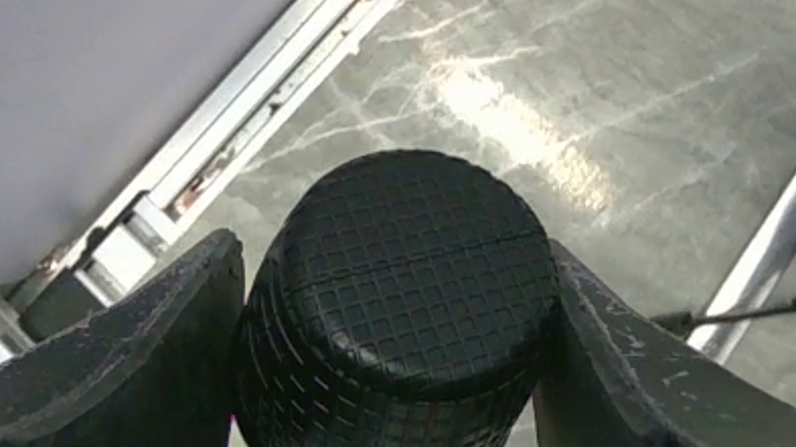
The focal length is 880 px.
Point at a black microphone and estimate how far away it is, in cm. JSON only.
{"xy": [398, 314], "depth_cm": 10.5}
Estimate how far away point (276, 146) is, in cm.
39.1
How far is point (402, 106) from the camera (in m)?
0.385
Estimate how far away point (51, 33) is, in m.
0.284
